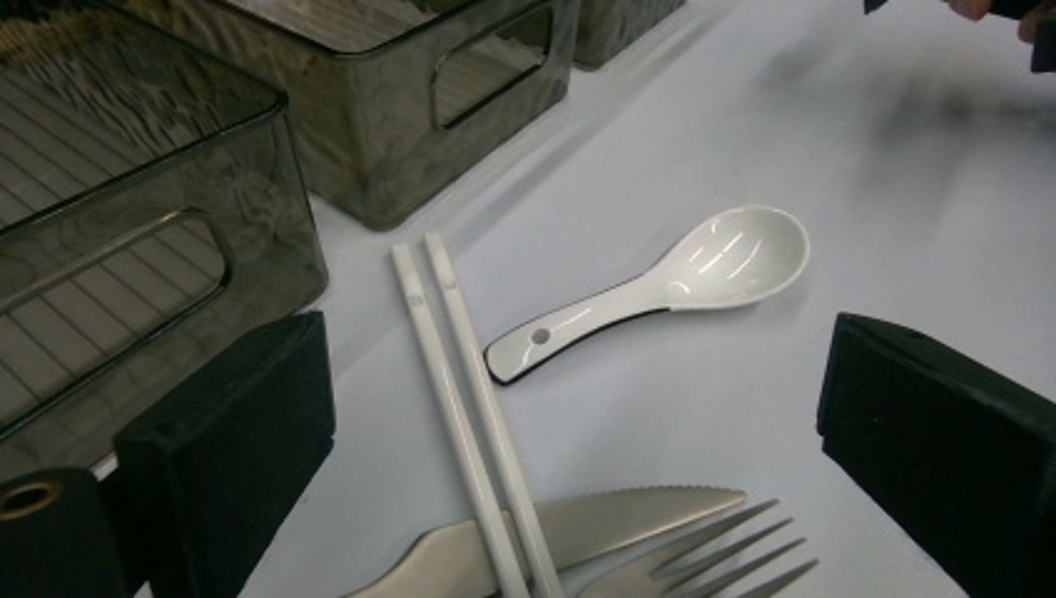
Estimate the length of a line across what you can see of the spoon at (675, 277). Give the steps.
Real size ≈ 12.6 cm
Edges: (501, 336), (806, 234)
Apparent size = sqrt((806 - 501)^2 + (336 - 234)^2) = 322 px
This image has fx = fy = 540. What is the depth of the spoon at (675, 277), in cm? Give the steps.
Distance from the camera = focal length * real size / apparent size = 540 * 12.6 / 322 = 21.1 cm
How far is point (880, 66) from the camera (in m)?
0.36
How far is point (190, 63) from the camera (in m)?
0.17
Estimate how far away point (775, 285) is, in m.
0.21
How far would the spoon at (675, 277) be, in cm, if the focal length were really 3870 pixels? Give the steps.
Distance from the camera = focal length * real size / apparent size = 3870 * 12.6 / 322 = 151.4 cm
